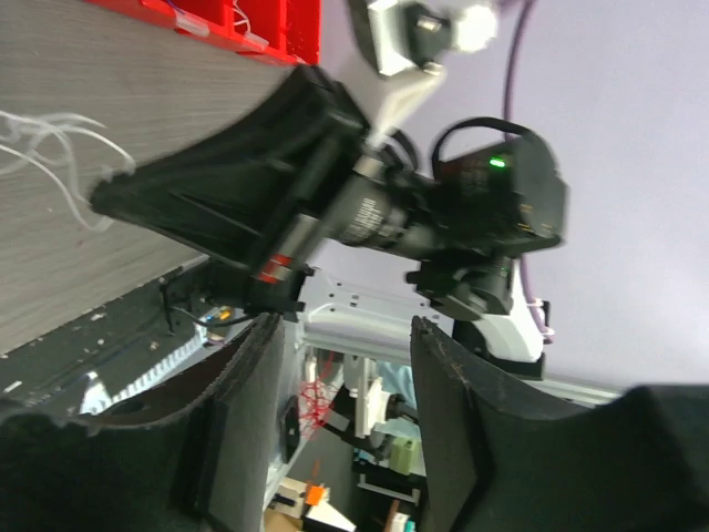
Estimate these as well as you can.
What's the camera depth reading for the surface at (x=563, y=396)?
32.4 inches
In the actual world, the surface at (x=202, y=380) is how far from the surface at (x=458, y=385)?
2.0 inches
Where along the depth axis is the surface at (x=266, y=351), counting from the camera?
4.5 inches
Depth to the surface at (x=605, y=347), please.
31.5 inches
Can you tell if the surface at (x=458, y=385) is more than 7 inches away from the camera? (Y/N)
N
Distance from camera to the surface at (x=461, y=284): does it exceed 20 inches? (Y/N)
N
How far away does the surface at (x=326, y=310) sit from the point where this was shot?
22.2 inches
